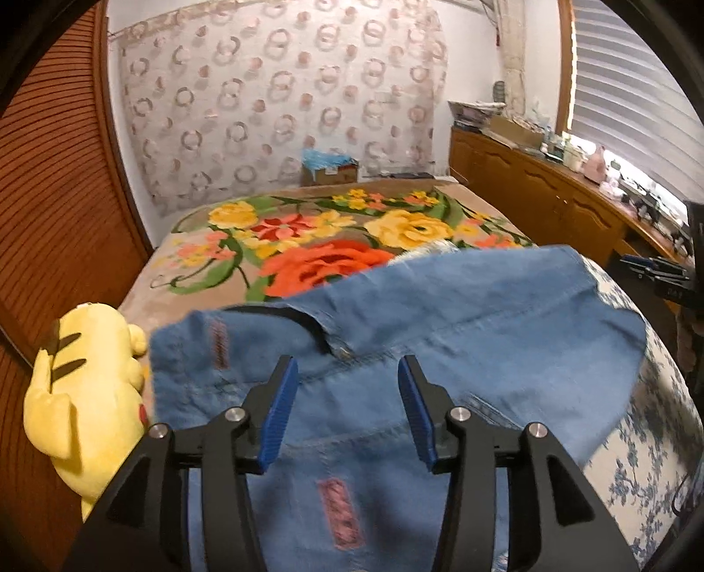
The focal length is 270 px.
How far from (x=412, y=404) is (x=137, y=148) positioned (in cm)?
211.1

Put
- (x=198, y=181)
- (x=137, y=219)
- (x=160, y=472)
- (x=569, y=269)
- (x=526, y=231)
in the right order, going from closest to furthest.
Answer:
(x=160, y=472) → (x=569, y=269) → (x=137, y=219) → (x=526, y=231) → (x=198, y=181)

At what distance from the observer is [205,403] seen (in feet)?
0.58

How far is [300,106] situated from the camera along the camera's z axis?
4.757 ft

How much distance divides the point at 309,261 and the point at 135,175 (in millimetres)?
1659

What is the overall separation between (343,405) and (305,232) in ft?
2.69

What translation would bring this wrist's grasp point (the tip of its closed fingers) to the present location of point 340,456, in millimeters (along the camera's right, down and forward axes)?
(-6, 74, 25)

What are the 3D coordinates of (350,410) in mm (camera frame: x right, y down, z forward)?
(1, 83, 178)

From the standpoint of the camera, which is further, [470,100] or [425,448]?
[470,100]

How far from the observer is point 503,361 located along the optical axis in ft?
0.65

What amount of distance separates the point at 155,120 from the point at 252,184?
0.89 meters

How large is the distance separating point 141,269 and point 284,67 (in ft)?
4.74

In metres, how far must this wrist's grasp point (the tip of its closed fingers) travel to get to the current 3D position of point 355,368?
0.07

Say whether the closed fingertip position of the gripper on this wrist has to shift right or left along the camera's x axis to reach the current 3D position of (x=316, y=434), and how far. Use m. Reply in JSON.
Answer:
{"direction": "left", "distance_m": 0.023}

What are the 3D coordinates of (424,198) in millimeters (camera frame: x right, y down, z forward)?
(343, -427, 1148)

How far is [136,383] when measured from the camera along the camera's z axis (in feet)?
1.21

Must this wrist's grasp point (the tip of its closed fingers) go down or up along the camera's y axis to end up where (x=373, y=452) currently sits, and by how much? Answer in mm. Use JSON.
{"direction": "down", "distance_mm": 70}

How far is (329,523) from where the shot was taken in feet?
0.39

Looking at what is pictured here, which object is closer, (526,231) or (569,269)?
(569,269)

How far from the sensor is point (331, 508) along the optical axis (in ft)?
0.41

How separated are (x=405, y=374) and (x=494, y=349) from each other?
153 millimetres

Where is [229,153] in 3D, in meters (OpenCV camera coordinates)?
(-0.796, -0.925, 1.511)

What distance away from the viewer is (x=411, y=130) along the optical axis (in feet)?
5.54

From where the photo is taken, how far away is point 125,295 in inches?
27.66

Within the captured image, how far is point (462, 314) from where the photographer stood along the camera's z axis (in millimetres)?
240

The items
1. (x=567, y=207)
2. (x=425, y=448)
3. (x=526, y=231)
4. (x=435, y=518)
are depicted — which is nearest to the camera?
(x=425, y=448)

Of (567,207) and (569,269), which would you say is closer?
(569,269)
